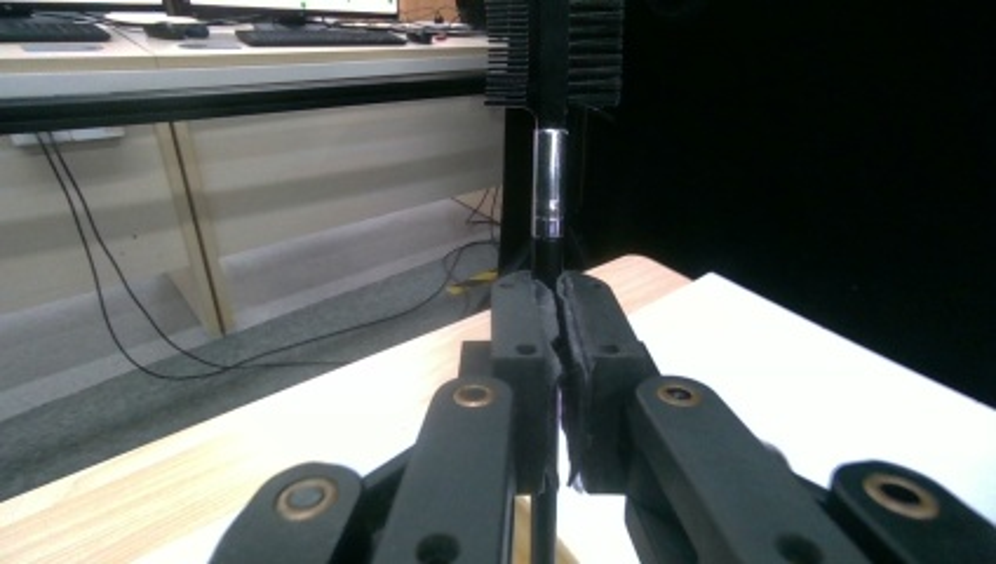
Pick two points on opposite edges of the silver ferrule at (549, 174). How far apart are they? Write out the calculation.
Physical size ≈ 2.3 cm
Endpoints: (548, 238), (550, 130)
Size in the image = sqrt((550 - 548)^2 + (238 - 130)^2) = 108 px
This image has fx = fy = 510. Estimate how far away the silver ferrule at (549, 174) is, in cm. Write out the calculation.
Distance from the camera = focal length * physical size / size in the image = 510 * 2.3 / 108 = 10.9 cm
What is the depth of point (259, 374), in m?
1.341
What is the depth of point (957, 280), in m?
0.779
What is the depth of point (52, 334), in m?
1.192
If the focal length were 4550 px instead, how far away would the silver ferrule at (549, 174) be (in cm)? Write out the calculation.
Distance from the camera = focal length * physical size / size in the image = 4550 * 2.3 / 108 = 96.9 cm
